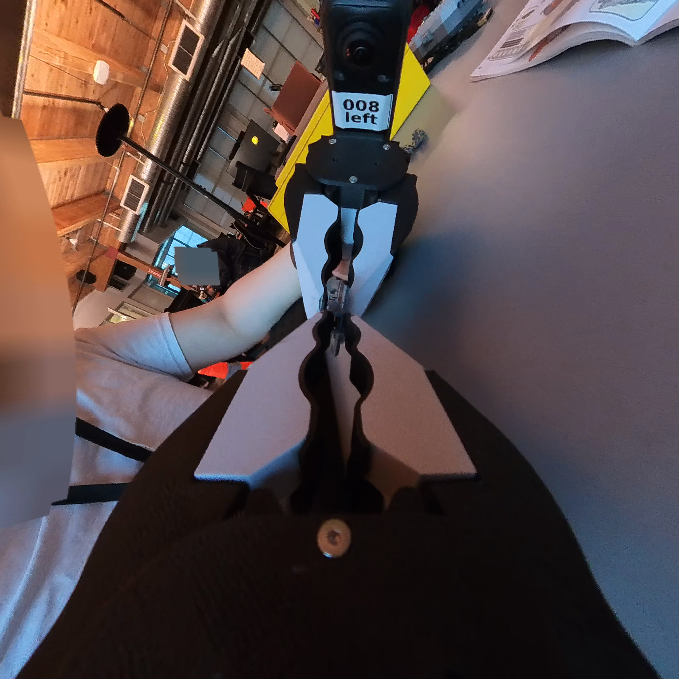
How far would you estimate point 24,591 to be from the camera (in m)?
0.206

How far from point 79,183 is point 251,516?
6.632 m

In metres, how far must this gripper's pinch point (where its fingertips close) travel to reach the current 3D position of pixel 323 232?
0.063

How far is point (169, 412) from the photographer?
13.72 inches

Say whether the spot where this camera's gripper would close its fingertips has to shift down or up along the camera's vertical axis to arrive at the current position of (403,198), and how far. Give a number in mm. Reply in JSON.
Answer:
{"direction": "up", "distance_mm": 83}

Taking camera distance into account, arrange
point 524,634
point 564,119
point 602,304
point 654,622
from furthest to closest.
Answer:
point 564,119
point 602,304
point 654,622
point 524,634

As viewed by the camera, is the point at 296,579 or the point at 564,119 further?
the point at 564,119

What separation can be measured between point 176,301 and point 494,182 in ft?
8.185

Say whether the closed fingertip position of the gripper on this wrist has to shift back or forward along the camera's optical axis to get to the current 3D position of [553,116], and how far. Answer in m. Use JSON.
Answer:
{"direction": "forward", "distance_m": 0.023}

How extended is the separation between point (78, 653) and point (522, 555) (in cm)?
7.0

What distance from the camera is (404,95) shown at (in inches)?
15.37

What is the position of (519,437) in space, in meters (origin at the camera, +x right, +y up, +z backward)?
(0.072, -0.039, -0.114)

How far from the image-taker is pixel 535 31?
22.7 centimetres

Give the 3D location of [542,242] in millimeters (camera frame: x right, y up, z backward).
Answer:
(103, 49, -144)

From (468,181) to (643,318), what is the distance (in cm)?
16.5

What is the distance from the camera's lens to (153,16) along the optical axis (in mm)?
4212

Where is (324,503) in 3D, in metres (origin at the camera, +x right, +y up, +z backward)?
(-0.009, -0.096, -0.167)

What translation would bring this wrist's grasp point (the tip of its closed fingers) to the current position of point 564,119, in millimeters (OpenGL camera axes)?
(134, 116, -15)

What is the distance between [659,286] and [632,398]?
0.042m

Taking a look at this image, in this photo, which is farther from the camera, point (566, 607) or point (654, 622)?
point (654, 622)

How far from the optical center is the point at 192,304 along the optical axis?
2.407m

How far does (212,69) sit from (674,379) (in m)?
7.180

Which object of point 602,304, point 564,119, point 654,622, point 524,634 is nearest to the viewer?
point 524,634

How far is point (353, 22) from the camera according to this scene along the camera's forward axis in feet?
0.464

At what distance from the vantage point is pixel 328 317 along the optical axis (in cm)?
12.9

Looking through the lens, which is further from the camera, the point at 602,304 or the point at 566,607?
the point at 602,304

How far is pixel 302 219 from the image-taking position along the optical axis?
0.609 ft
